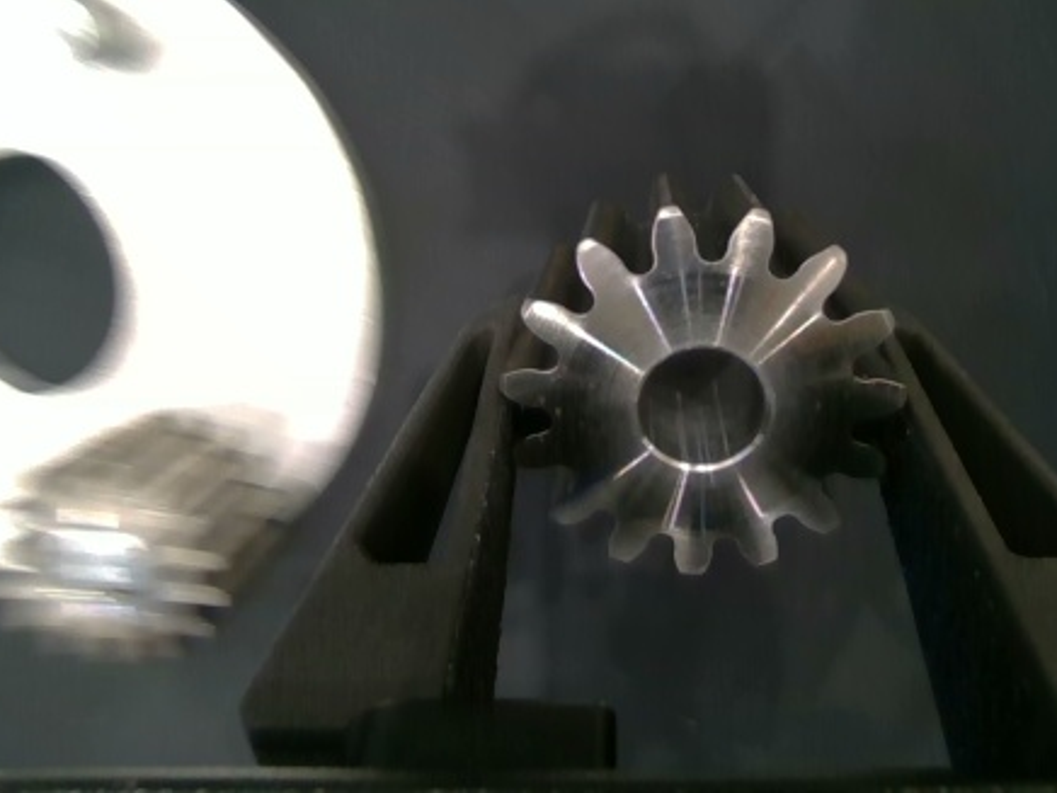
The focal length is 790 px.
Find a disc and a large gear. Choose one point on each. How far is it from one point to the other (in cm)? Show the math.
Disc: at (40, 54), depth ≈ 15.1 cm
Large gear: at (704, 394), depth ≈ 9.7 cm
Difference across the image ≈ 13.8 cm
Depth difference = 15.1 − 9.7 = 5.4 cm
Distance = √(difference across the image² + depth difference²) = √(13.8² + 5.4²) = 14.8 cm
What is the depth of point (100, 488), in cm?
14.7
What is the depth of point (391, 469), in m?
0.087
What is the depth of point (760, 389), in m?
0.095
